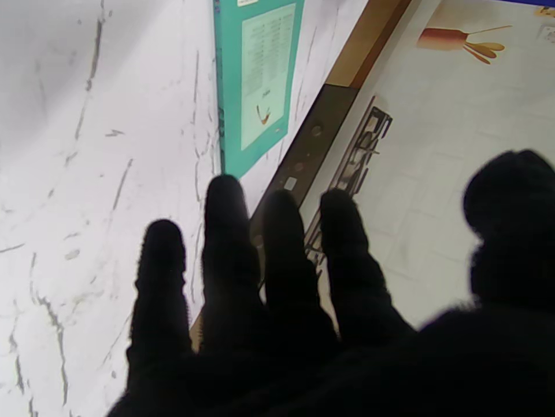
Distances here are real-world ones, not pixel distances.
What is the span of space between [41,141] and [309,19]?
16.66 inches

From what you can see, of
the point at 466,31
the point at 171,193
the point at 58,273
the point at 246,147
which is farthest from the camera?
the point at 466,31

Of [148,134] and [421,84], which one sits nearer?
[148,134]

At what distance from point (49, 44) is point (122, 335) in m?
0.251

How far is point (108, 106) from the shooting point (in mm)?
192

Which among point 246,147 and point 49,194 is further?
point 246,147

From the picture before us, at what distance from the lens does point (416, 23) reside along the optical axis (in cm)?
88.3

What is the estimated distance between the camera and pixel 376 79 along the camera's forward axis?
0.812 m

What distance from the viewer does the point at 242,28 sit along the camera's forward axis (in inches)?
11.64

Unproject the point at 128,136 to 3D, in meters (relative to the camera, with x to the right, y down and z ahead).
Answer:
(-0.105, -0.051, 0.217)

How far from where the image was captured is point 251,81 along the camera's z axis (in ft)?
1.160

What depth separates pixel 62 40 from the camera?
0.497 feet

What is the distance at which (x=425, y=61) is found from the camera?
32.28 inches

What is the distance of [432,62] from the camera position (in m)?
0.818

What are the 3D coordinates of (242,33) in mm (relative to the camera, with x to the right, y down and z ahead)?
(-34, -166, 299)

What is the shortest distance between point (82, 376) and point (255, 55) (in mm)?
349

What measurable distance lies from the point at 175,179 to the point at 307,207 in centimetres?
41.8
